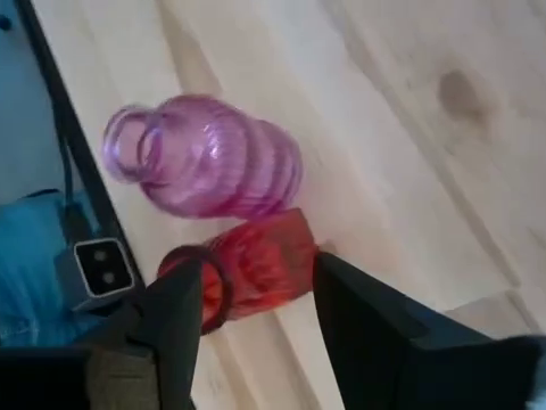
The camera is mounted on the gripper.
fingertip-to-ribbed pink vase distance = 7 centimeters
